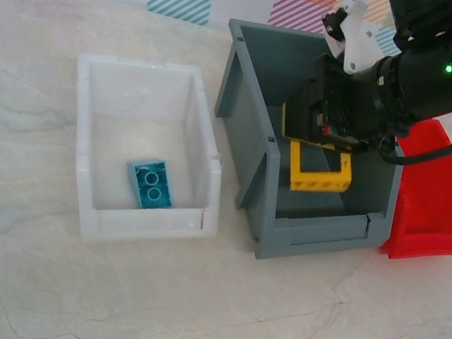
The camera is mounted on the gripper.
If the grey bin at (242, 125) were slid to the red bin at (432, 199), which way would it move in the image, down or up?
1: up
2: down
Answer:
2
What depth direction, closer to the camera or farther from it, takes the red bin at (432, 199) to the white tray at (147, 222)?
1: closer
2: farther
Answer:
1
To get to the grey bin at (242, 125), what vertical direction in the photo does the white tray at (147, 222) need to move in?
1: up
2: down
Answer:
1
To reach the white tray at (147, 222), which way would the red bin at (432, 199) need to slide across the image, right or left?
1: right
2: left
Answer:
2
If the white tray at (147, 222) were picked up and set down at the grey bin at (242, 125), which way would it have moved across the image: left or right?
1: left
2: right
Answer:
2
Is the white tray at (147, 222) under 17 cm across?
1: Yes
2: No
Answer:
1
